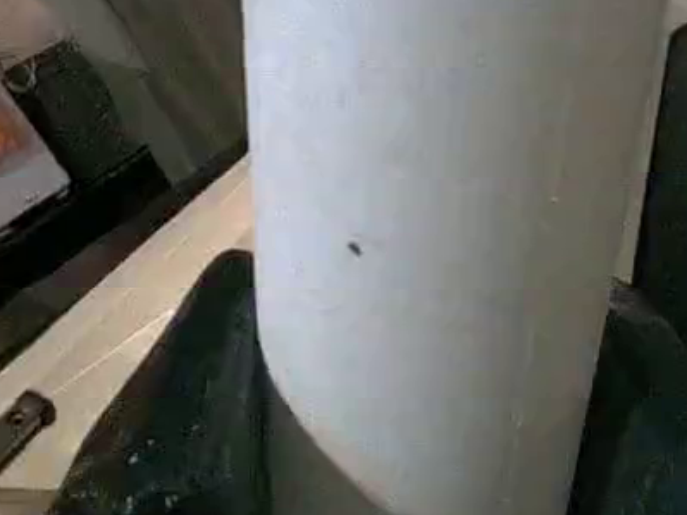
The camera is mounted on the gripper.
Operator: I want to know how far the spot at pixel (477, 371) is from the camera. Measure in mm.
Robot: ~67 mm
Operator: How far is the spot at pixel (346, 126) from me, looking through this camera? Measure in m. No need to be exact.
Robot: ~0.06 m
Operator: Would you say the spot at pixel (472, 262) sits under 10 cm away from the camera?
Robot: yep
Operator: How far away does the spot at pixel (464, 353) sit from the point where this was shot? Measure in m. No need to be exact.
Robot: ~0.07 m
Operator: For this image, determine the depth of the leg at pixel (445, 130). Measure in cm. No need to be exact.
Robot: ~6 cm
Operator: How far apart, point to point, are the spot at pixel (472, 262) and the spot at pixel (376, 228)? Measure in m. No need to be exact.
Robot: ~0.01 m
